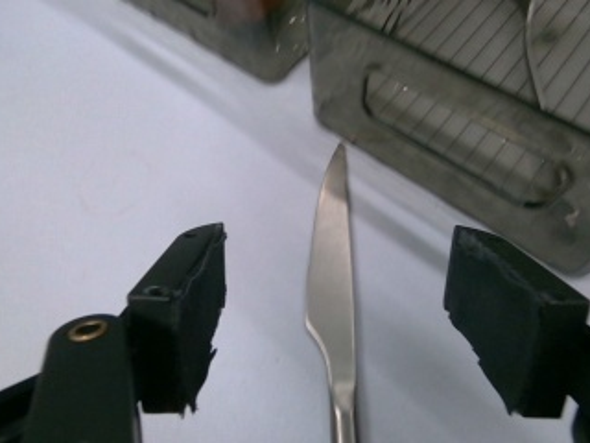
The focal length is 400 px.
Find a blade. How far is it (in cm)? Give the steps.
Pixel: (330, 268)
Opposite edges: (326, 174), (332, 390)
Span in pixels = sqrt((332 - 326)^2 + (390 - 174)^2) = 216 px
Actual span: about 10.0 cm
Distance from the camera = focal length * actual span / span in pixels = 400 * 10.0 / 216 = 18.5 cm
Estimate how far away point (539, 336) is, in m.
0.068
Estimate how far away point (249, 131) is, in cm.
21.9
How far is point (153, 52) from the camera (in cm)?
25.1
